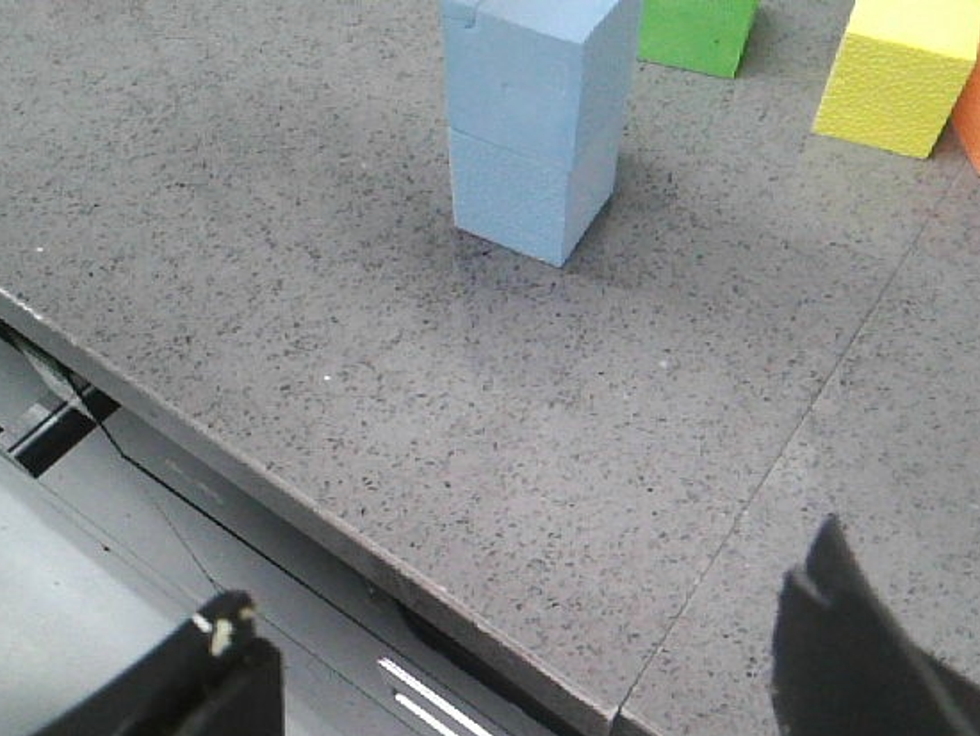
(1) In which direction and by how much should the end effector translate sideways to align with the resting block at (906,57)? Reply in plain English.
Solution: For the resting block at (906,57): 7.4 inches right.
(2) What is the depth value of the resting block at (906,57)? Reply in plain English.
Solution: I'd say 16.6 inches.
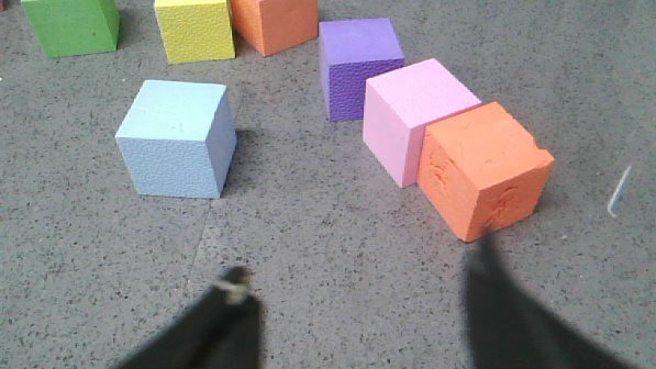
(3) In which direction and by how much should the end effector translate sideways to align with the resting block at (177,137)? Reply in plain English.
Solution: For the resting block at (177,137): 4.6 inches left.
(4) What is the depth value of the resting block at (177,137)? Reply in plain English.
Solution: I'd say 13.9 inches.
